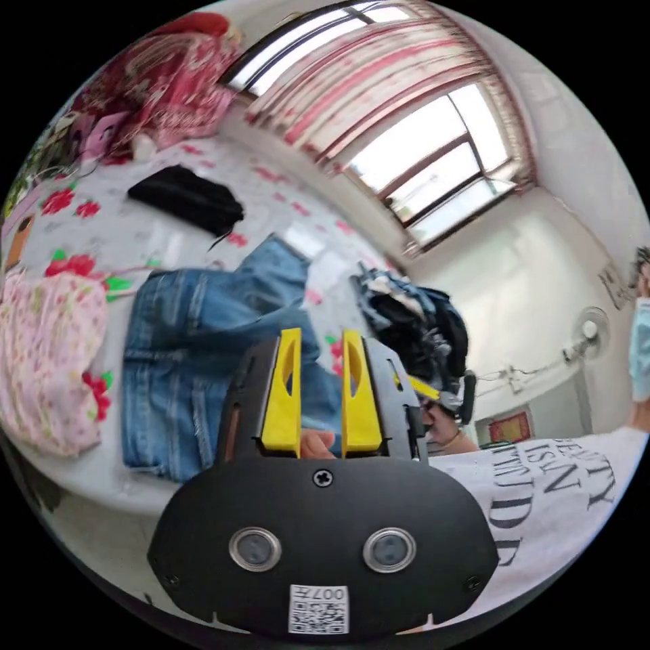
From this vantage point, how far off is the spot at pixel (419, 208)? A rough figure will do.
217 centimeters

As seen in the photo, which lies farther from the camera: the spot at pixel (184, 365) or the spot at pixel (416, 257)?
the spot at pixel (416, 257)

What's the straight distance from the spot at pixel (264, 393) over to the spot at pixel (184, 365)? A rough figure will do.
29 centimeters

